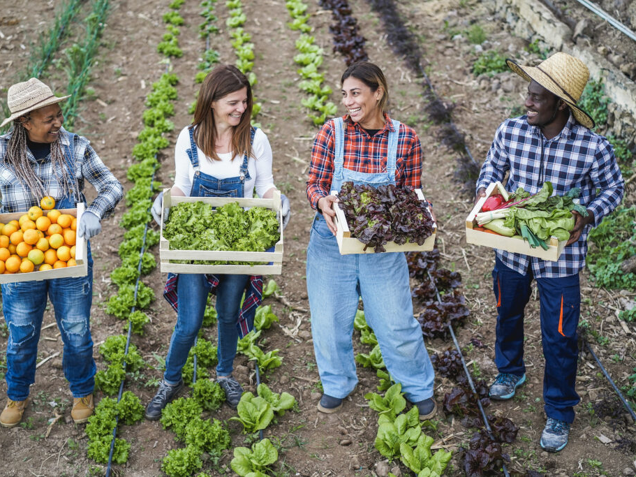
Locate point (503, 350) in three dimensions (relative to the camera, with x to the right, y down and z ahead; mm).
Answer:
(1359, 825, 4572)

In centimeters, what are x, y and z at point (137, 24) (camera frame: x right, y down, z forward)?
(-299, -355, 1031)

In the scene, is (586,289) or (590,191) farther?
(586,289)

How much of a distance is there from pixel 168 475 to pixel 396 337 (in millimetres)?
1745

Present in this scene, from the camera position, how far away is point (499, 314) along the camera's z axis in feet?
14.5

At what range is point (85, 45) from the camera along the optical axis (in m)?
9.09

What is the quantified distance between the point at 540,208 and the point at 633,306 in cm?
221

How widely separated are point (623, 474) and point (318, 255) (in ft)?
7.94

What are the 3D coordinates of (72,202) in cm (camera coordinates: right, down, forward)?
(-159, -23, 402)

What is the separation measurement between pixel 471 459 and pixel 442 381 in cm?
89

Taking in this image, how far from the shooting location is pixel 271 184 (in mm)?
4116

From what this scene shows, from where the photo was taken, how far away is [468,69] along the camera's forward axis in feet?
29.0

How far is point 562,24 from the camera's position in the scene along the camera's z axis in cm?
801

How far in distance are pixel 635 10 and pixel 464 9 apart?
10.9ft

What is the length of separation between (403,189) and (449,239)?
103 inches

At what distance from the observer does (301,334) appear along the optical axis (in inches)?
210

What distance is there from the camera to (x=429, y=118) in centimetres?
795

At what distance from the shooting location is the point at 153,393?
4.72 metres

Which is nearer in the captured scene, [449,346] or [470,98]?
[449,346]

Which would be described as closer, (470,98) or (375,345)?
(375,345)

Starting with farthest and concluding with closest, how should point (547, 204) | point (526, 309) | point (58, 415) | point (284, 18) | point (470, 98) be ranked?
point (284, 18)
point (470, 98)
point (526, 309)
point (58, 415)
point (547, 204)

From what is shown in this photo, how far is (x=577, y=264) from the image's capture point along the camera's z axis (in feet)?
12.7

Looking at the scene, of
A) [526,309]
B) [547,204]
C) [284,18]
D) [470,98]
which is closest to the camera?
[547,204]
